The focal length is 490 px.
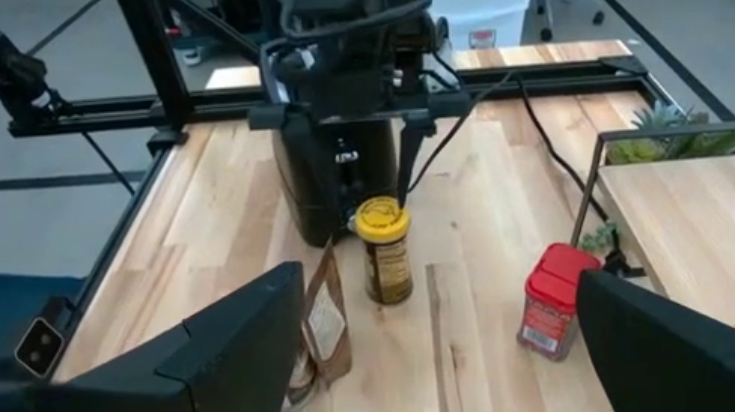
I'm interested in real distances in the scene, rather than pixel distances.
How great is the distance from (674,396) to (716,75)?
105.84 inches

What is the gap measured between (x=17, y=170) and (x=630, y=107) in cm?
233.6

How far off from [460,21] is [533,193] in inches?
51.48

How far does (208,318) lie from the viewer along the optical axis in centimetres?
7.8

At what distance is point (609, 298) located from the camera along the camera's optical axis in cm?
9.0

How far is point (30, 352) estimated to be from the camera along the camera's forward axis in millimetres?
453

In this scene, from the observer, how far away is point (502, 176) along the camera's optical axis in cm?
62.1

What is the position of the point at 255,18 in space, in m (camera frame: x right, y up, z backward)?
(-0.597, 1.004, -2.641)

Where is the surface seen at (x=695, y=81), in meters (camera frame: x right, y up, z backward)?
(1.502, 0.570, -2.128)

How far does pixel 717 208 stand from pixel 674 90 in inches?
84.14

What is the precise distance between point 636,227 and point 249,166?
0.512m

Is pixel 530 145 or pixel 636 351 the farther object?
pixel 530 145

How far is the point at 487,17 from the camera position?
171.4cm

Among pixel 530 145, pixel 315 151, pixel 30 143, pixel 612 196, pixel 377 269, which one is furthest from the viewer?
pixel 30 143

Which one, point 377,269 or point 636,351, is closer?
point 636,351

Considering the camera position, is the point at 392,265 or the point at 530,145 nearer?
the point at 392,265

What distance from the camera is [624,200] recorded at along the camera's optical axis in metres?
0.361

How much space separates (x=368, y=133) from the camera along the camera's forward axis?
48.4 cm

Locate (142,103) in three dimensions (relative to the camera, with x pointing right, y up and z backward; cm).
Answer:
(-36.9, 17.0, -82.4)

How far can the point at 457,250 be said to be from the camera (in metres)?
0.536

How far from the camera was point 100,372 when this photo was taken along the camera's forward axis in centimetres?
6.3

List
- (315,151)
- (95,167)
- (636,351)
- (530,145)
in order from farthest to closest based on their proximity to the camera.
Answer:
(95,167) → (530,145) → (315,151) → (636,351)

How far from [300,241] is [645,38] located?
8.617 feet
